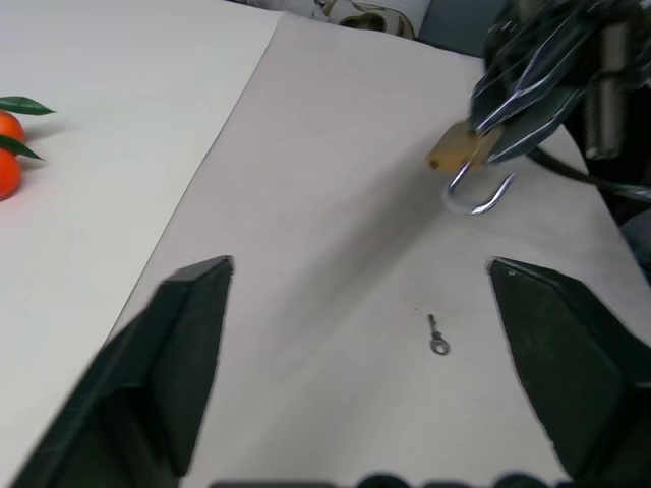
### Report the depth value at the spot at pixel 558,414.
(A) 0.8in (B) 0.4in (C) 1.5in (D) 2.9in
D

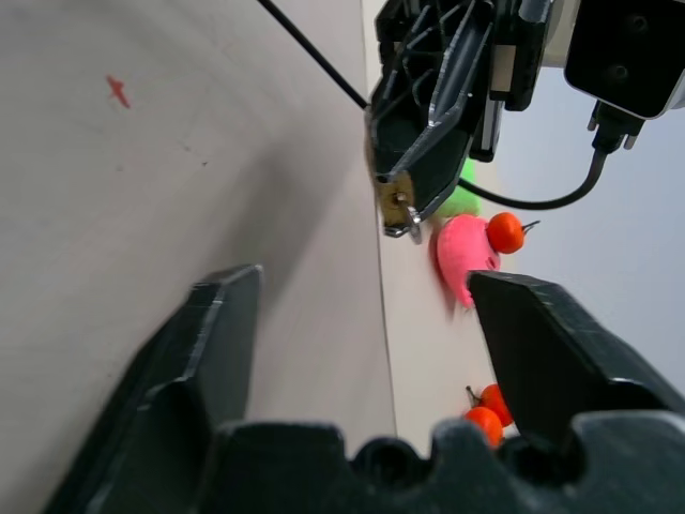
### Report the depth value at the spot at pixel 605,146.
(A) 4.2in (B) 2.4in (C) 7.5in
C

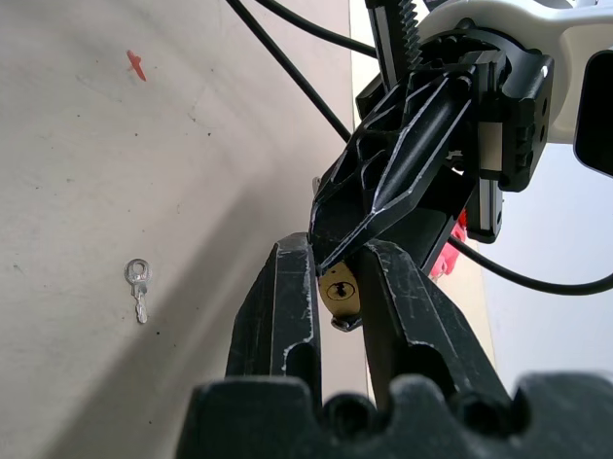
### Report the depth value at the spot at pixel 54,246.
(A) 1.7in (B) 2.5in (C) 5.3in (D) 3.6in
C

